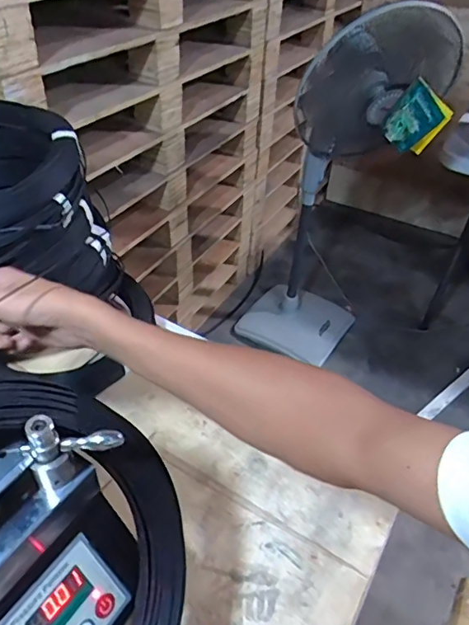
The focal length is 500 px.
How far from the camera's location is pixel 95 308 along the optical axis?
0.437m

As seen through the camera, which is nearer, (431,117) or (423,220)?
(431,117)

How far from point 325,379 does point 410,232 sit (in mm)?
2572

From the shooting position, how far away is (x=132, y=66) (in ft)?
4.057

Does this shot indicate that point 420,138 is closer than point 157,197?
Yes

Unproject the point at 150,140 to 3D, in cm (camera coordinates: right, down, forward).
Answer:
(-22.3, -45.5, 132.1)

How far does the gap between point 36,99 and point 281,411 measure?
0.839m

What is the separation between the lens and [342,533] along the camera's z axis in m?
0.627

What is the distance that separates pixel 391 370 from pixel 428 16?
117.1cm

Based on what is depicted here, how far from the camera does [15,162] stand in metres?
0.832

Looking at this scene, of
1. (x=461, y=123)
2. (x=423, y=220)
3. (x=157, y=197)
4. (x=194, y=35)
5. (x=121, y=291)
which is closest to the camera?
(x=121, y=291)

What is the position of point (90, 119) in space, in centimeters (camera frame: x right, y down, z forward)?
(-32.4, -43.4, 111.7)

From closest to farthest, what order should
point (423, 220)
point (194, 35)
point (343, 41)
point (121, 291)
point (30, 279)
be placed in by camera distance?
1. point (30, 279)
2. point (121, 291)
3. point (343, 41)
4. point (194, 35)
5. point (423, 220)

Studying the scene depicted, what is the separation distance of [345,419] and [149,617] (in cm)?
24.1

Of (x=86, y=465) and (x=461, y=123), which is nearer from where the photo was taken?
(x=86, y=465)

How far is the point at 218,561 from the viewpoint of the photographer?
594 mm

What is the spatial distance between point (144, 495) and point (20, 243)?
1.262ft

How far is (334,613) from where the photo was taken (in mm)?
563

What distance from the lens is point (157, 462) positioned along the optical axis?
45.2 cm

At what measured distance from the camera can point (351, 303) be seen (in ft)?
6.935

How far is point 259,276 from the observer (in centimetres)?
232.5

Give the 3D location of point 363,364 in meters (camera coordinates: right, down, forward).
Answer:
(0.483, 0.195, 1.877)

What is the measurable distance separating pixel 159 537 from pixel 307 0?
191.7 centimetres
